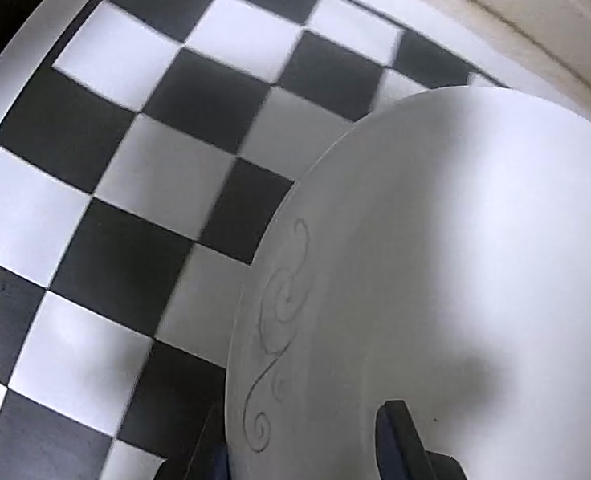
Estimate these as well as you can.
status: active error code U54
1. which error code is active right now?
the active error code is U54.
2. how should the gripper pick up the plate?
gently, by the rim
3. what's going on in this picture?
dark gripper fingertips are over a white plate with a swirl design, which sits on a black, white and grey checkered surface.
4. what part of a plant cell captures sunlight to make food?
the chloroplast
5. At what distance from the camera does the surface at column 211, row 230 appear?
197 millimeters
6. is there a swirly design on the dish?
yes, near the rim
